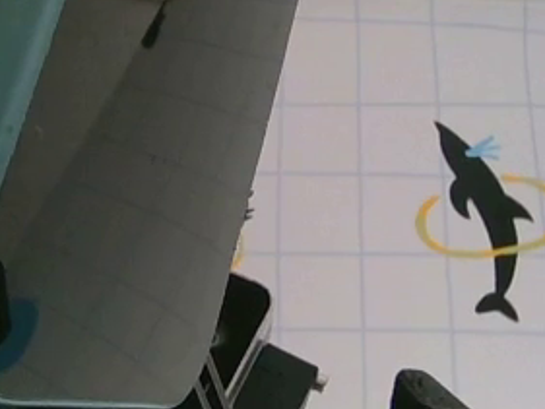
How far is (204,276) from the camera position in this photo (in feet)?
0.375

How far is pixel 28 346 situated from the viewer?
0.236 ft

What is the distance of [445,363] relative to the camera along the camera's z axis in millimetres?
683

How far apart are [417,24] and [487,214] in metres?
0.199

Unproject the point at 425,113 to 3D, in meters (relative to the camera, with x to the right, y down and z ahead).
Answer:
(0.145, -0.088, 0.740)

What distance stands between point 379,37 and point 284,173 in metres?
0.172

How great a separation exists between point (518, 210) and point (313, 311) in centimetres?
21.5

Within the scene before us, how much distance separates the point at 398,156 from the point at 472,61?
0.127 metres

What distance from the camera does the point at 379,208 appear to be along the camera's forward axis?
71.1 centimetres

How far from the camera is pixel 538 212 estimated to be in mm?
728

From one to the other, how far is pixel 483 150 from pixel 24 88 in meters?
0.714

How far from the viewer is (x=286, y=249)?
0.691 meters

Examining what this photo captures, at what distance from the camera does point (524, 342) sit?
696 millimetres

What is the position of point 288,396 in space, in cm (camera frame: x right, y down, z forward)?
(0.4, 5.1, 20.9)

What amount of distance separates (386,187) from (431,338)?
0.457 feet

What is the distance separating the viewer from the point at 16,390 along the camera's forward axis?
7.0cm

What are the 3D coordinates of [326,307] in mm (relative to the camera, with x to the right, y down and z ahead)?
(46, 89, 683)

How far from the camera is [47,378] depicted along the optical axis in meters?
0.076
